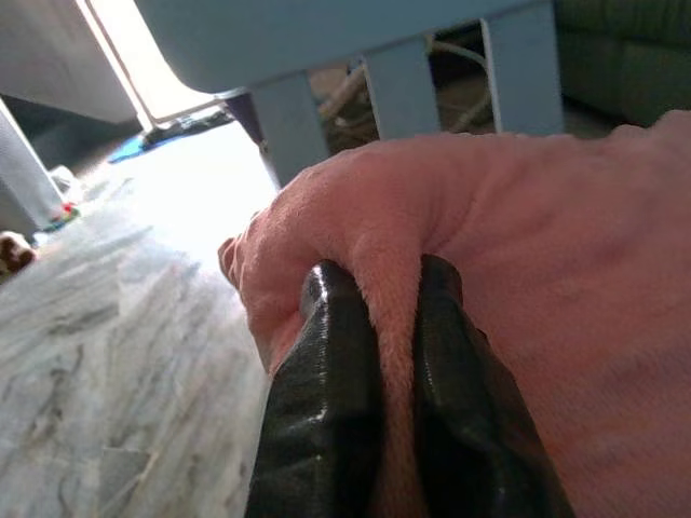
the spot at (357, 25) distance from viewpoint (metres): 0.31
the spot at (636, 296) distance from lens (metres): 0.10
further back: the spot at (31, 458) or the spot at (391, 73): spot at (31, 458)
